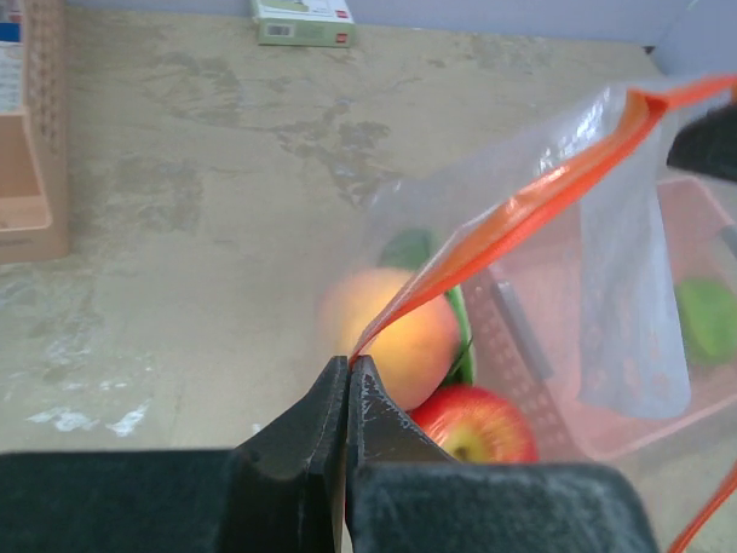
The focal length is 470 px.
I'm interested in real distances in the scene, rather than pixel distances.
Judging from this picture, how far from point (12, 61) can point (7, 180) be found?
0.114 metres

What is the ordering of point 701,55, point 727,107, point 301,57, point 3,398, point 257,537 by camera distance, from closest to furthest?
1. point 257,537
2. point 727,107
3. point 3,398
4. point 301,57
5. point 701,55

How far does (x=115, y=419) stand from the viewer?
1.074 ft

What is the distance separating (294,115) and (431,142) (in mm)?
154

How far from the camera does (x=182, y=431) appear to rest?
33.3 cm

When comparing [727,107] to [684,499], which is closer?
[727,107]

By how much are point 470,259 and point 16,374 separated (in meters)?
0.336

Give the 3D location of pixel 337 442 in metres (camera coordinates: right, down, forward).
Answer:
(-0.006, 0.030, 0.084)

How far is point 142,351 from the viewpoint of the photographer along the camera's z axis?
35.3cm

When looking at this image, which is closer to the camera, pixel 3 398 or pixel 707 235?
pixel 3 398

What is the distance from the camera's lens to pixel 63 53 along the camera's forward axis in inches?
18.37

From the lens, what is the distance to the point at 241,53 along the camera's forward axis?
532 mm

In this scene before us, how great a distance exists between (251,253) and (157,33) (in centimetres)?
29.5

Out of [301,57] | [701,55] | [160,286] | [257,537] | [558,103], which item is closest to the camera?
[257,537]

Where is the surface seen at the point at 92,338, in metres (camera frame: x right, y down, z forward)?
(-0.205, 0.046, 0.350)

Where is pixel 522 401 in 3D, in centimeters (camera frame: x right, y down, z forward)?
(12.0, 9.8, 36.3)

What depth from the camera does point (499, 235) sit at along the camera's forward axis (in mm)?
144

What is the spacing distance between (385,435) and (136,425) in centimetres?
30.5

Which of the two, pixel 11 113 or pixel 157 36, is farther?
pixel 157 36

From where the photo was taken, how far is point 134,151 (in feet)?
1.433

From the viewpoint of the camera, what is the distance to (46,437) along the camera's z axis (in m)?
0.313

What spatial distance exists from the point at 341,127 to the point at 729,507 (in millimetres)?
518

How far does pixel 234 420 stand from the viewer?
34.5 cm
